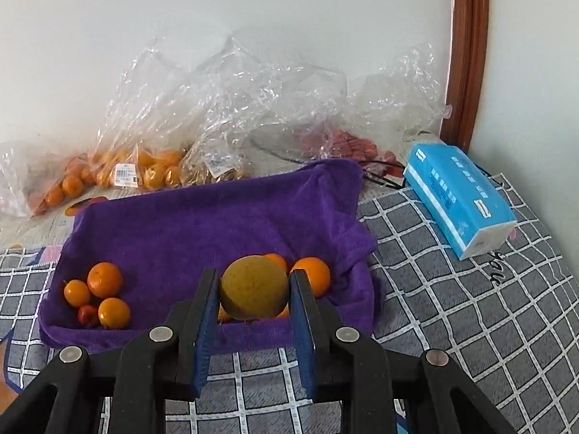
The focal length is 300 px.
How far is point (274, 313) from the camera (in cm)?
10.8
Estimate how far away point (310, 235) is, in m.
0.344
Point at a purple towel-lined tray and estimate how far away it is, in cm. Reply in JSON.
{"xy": [163, 238], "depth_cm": 36.6}
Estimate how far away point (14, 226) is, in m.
0.421
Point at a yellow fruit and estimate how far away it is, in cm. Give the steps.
Pixel: (255, 286)
Opposite edges: (250, 256), (256, 318)
Size in the image = sqrt((256 - 250)^2 + (318 - 256)^2) = 62 px
Actual size: about 2.4 cm
Distance = focal length * actual size / size in the image = 300 * 2.4 / 62 = 11.6 cm
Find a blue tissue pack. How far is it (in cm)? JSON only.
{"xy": [469, 209], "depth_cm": 26.3}
